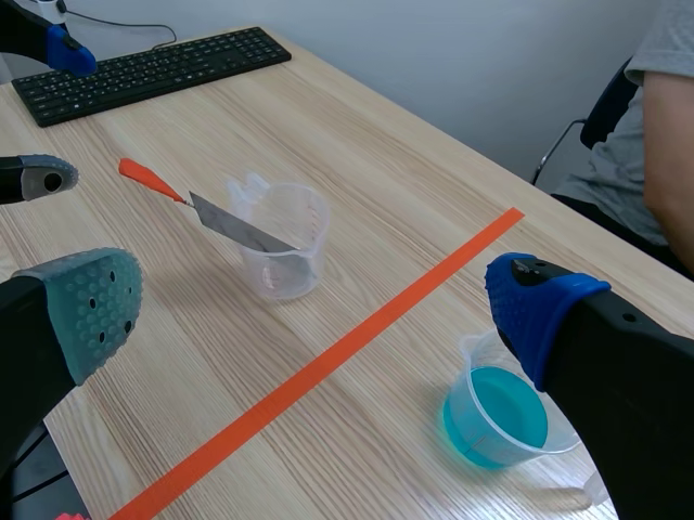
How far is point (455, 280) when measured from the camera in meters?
0.47

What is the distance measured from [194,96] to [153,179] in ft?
1.36

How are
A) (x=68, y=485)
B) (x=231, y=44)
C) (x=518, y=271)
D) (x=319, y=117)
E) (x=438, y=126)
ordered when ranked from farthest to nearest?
(x=438, y=126)
(x=231, y=44)
(x=319, y=117)
(x=68, y=485)
(x=518, y=271)

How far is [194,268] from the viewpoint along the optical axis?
44.3cm

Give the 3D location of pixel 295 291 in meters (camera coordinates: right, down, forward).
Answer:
(-0.058, 0.034, 0.423)

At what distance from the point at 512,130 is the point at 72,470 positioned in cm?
102.0

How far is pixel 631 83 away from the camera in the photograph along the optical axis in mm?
802

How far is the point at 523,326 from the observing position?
0.328ft

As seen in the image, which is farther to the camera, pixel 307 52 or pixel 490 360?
pixel 307 52

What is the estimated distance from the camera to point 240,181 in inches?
21.17

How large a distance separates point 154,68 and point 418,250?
1.696ft

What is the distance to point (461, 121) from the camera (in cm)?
99.2

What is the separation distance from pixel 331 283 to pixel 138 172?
0.22 m

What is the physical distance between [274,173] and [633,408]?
1.717ft

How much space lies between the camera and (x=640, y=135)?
719mm

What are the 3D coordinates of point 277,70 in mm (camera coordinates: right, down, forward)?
(-132, -322, 728)

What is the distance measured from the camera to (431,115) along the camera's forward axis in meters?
0.98

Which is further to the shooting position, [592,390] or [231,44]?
[231,44]

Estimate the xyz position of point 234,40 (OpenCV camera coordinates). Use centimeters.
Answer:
(-21.2, -38.7, 75.0)

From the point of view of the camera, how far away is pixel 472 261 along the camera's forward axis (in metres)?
0.48

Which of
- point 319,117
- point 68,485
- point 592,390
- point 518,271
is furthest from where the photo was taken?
point 319,117

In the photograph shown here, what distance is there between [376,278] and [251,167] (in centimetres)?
23.5

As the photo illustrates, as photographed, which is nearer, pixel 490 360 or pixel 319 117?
pixel 490 360
